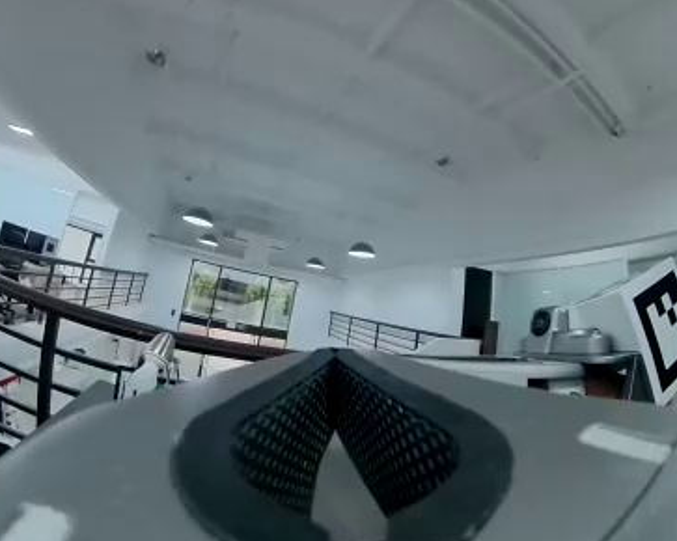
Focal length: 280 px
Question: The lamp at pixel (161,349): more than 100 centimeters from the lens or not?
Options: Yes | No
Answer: No

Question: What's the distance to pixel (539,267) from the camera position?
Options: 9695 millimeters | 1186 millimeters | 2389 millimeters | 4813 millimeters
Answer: 4813 millimeters

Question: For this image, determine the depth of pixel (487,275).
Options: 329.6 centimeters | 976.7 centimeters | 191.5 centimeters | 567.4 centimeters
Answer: 567.4 centimeters

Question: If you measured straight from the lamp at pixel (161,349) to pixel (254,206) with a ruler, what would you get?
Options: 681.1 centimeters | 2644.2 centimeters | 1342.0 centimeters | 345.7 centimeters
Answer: 681.1 centimeters

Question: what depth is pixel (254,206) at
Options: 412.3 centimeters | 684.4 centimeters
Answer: 684.4 centimeters

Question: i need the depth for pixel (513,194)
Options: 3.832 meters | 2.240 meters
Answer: 3.832 meters

